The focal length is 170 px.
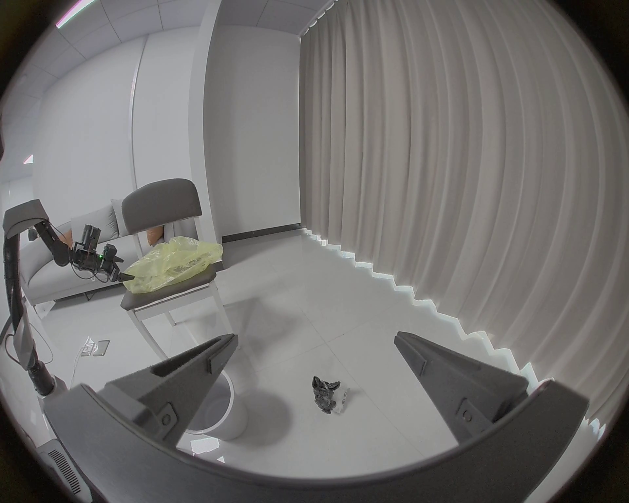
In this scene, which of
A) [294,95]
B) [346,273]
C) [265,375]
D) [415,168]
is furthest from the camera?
[294,95]

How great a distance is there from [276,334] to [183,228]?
42.69 inches

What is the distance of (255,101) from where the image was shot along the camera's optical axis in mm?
1559

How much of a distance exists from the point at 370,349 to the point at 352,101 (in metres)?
1.785

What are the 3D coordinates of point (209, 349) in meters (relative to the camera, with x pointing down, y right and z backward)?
(0.046, -0.049, -0.065)

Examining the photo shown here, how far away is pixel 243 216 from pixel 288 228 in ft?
2.146

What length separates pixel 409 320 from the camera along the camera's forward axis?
0.890 meters

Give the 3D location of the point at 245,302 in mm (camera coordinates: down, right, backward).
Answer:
(332, -459, -1063)

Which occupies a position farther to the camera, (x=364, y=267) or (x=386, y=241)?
(x=364, y=267)

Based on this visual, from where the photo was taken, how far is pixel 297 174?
2.182 m

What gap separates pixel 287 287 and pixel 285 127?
1.964m

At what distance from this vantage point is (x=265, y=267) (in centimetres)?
150.3

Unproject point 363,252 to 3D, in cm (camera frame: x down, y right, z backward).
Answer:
(-0.1, 43.7, -146.6)

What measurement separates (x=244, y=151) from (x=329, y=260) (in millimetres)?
1608

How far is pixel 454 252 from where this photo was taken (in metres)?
0.778

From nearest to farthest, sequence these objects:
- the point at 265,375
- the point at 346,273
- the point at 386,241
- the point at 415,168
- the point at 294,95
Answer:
the point at 265,375
the point at 415,168
the point at 386,241
the point at 346,273
the point at 294,95

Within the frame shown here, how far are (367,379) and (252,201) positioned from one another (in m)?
2.105

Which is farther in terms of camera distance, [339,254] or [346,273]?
[339,254]

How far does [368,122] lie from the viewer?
1.037 meters

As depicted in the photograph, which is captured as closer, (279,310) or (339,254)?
(279,310)

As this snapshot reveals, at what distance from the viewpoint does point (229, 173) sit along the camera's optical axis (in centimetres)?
176.9

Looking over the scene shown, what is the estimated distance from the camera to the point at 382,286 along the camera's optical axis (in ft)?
3.991

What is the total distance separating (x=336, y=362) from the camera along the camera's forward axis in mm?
686
